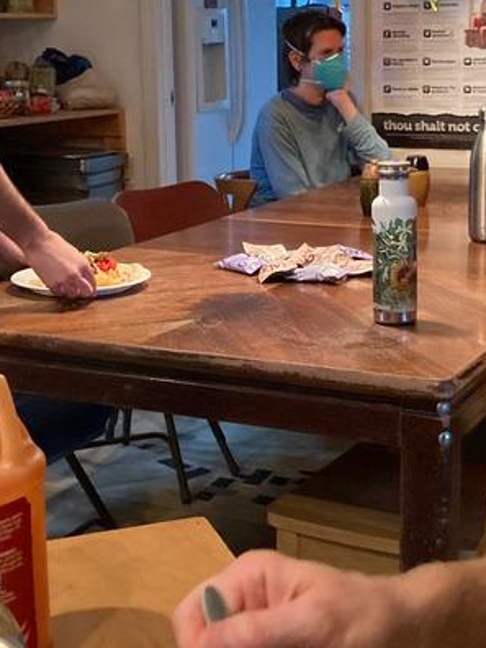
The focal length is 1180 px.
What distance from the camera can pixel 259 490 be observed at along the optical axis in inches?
147

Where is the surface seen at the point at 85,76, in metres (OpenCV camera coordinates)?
(-0.73, -1.16, 5.52)

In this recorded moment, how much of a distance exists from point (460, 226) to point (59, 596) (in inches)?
92.0

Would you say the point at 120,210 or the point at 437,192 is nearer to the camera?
the point at 120,210

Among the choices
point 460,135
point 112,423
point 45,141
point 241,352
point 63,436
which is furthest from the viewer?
point 45,141

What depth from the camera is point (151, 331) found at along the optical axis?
2.07m

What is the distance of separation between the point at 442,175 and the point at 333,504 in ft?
8.14

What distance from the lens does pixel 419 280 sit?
2.52 metres

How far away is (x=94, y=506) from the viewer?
3.53 meters

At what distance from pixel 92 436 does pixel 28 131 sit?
3.14m

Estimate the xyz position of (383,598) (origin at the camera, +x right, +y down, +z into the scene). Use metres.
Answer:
(0.11, 0.22, 0.97)

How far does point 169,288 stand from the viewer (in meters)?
2.45

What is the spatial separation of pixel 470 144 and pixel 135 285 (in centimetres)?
269

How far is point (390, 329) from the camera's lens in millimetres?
2079

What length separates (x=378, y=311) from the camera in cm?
212

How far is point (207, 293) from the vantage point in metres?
2.40

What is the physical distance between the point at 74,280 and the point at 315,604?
1.40m

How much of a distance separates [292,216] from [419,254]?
0.69 metres

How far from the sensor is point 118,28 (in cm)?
547

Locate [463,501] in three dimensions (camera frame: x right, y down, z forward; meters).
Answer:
(0.43, 0.35, 2.32)

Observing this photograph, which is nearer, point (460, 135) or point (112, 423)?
point (112, 423)

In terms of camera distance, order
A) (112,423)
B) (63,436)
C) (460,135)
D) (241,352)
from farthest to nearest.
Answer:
1. (460,135)
2. (112,423)
3. (63,436)
4. (241,352)
